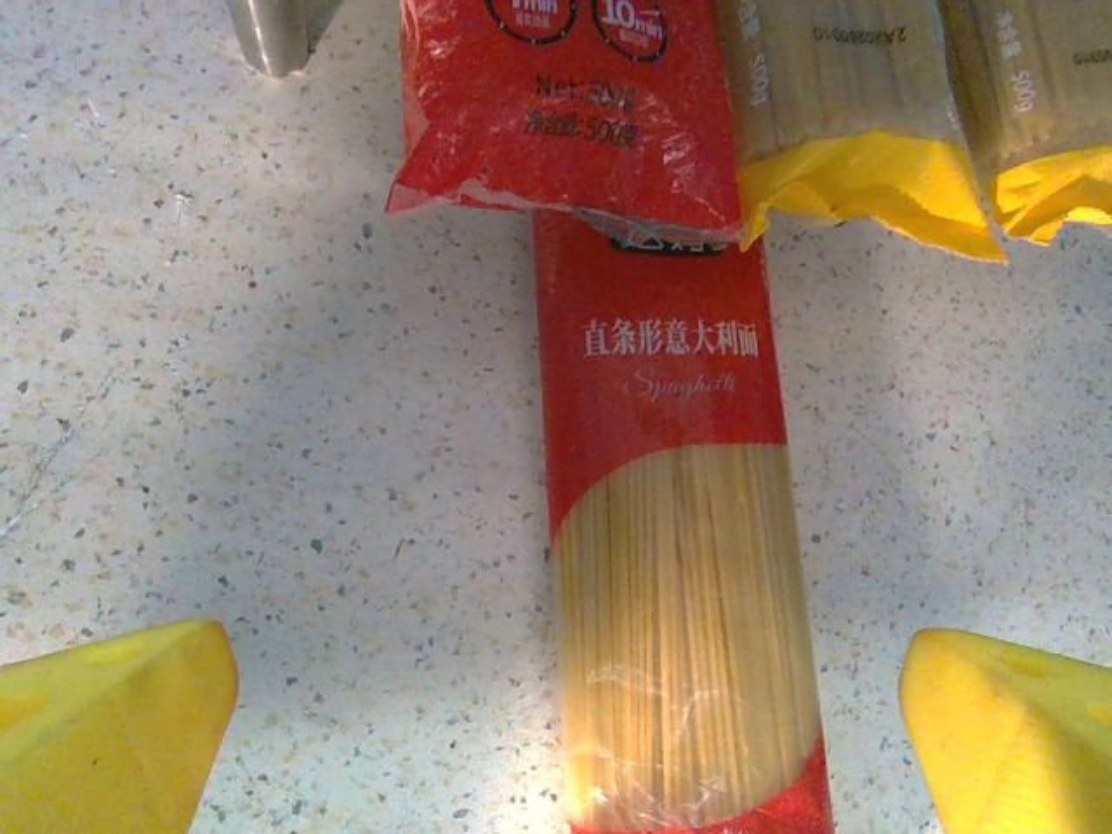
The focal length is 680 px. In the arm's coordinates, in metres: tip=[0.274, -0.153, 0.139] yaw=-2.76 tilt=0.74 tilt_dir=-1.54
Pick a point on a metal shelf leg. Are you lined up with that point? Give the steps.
Metal shelf leg: pixel (278, 32)
Where the gripper would land if lowered vertically: (446, 604)
Error right in the picture ≈ -0.064 m
Error up in the picture ≈ 0.177 m
Picture right, in the arm's axes = (cos(yaw), sin(yaw)) = (cos(-2.76), sin(-2.76)) = (-0.928, -0.372)
Picture up, in the arm's axes = (-sin(yaw), cos(yaw)) = (0.372, -0.928)
Move = error right × picture right + error up × picture up = -0.064 × (-0.928, -0.372) + 0.177 × (0.372, -0.928) = (0.125, -0.140) m
Goal = tip + move = (0.274, -0.153) + (0.125, -0.140) = (0.399, -0.293) m
Length of the move = √(0.125² + (-0.140)²) = 0.188 m
Lined up (within 0.02 m)? 0.188 ≥ 0.02, so no
